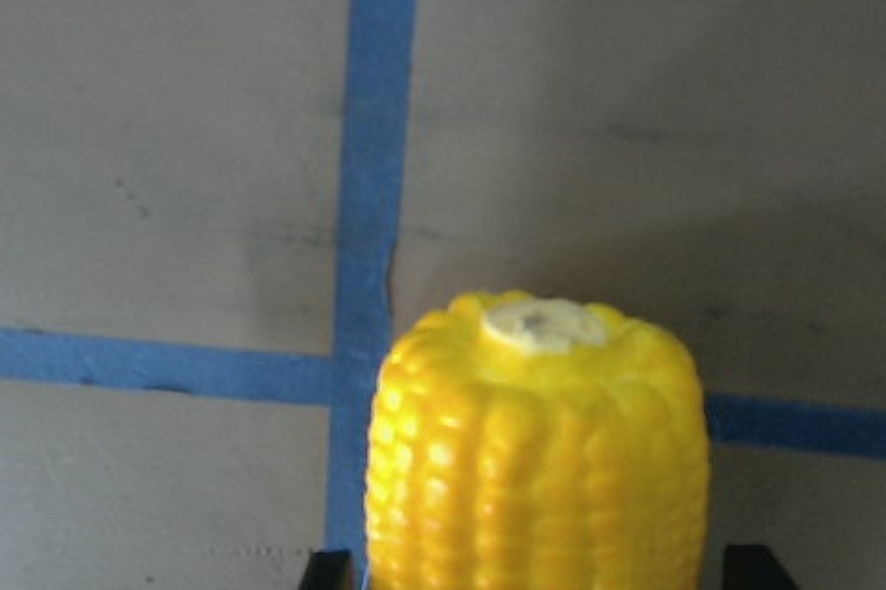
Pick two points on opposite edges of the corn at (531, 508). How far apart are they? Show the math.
Physical size ≈ 5.0 cm
Edges: (366, 508), (705, 508)
Apparent size = 705 - 366 = 339 px
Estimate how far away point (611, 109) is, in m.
0.138
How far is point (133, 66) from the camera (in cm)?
13.6
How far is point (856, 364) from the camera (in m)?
0.154
